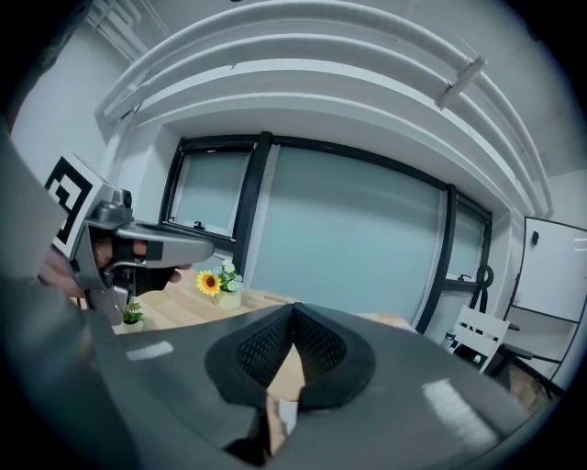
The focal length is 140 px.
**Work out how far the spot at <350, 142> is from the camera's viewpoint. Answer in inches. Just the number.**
32.2

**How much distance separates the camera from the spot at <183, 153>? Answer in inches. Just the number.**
39.5

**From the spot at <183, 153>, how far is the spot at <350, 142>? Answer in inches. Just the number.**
58.1

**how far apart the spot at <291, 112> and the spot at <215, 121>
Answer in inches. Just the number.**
23.3

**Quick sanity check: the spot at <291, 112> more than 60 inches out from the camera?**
nope

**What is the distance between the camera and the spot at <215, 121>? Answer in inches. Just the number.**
30.2

